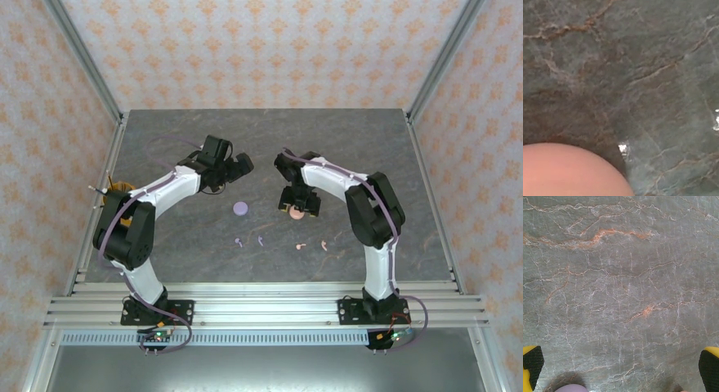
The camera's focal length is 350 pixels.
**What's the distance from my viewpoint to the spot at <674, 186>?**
4.1 in

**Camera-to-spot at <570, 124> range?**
3.6 in

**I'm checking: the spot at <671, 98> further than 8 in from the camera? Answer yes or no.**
no

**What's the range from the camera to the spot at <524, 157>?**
3.2 in

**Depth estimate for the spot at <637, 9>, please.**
3.2 in

